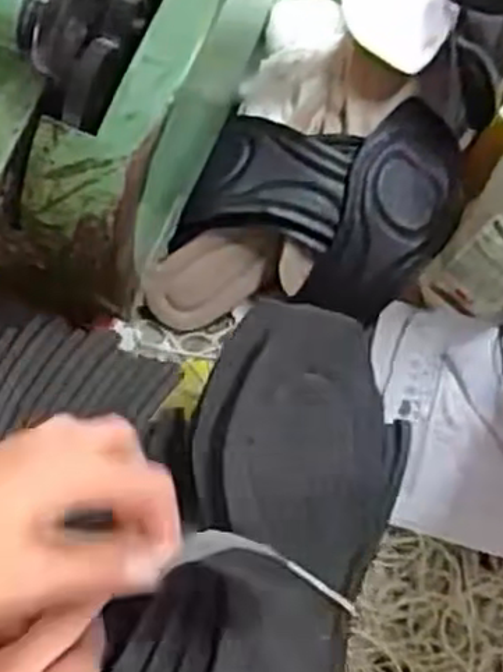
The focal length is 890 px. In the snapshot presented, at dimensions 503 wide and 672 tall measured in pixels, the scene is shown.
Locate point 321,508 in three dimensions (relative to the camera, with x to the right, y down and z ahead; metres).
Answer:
(0.035, 0.090, 0.474)

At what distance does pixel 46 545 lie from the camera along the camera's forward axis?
0.331 meters

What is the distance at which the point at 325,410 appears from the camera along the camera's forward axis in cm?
48.2

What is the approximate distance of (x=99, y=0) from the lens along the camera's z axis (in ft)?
1.370

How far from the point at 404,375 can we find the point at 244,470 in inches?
6.19

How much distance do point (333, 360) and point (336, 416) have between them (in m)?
0.030

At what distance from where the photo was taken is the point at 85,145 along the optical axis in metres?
0.404

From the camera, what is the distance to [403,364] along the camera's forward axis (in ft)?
1.925

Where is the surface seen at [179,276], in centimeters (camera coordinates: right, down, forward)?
(-5.0, -4.0, 59.5)

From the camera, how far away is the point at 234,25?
55.2cm

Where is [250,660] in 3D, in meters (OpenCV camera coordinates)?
(-0.002, 0.162, 0.447)

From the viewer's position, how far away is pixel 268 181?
0.558 meters

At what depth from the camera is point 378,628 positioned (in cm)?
56.8

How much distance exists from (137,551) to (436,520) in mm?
267

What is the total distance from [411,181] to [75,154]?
0.793 ft

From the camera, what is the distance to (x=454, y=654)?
0.566 m

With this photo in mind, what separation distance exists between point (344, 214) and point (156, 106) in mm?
185
